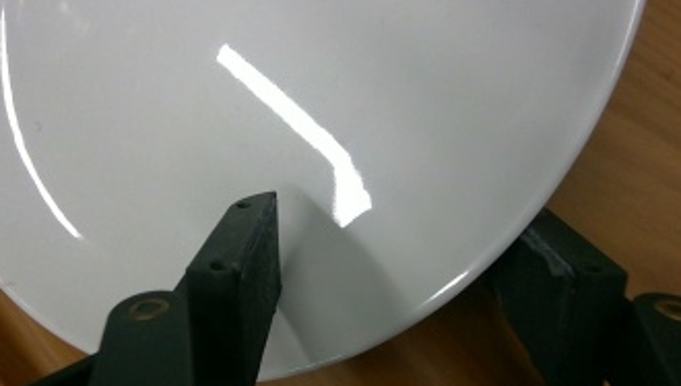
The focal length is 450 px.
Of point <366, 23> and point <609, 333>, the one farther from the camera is point <366, 23>.
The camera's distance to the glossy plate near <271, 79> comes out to 10.2 centimeters.
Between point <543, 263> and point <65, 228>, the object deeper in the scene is point <65, 228>.
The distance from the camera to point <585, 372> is 6.7 centimeters.
